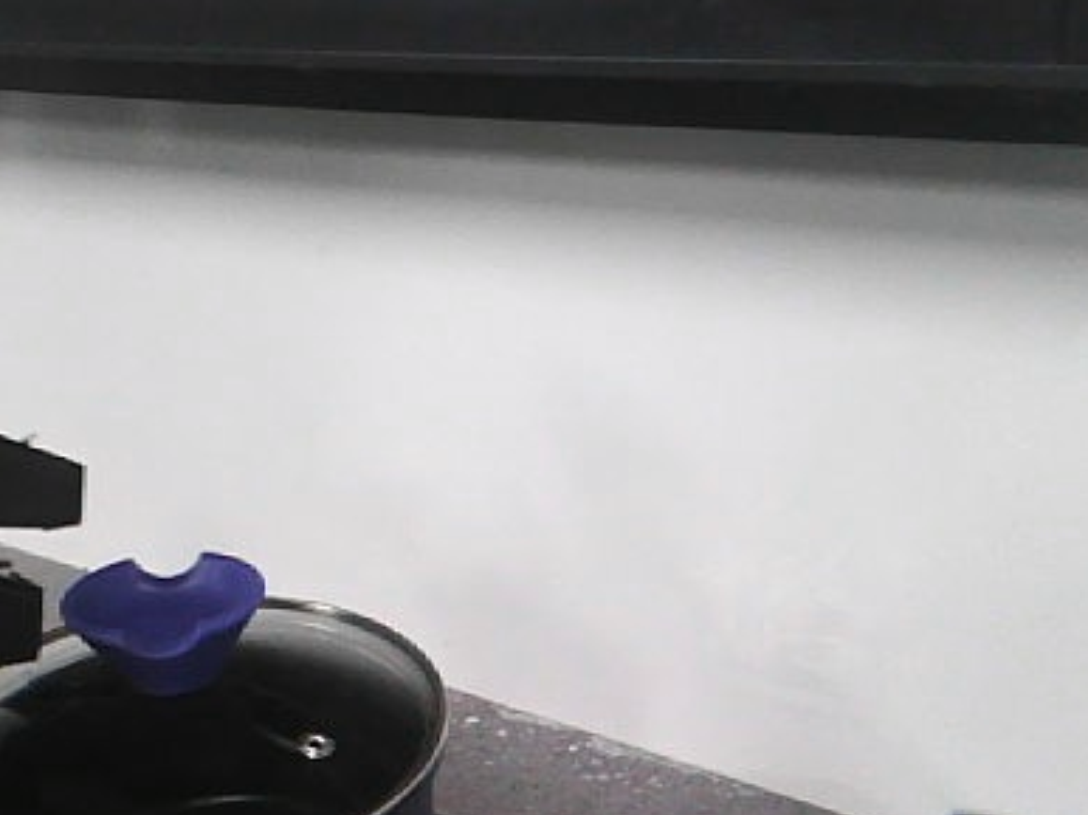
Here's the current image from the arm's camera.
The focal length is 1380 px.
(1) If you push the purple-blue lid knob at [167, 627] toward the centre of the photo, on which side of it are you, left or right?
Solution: left
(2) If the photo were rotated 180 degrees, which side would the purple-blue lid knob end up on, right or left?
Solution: right
